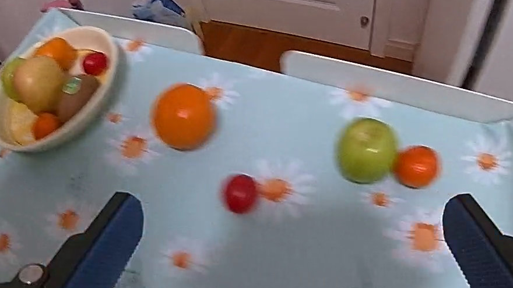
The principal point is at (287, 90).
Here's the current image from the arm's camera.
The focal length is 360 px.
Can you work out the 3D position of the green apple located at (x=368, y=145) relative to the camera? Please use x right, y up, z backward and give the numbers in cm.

[6.1, -3.8, -27.2]

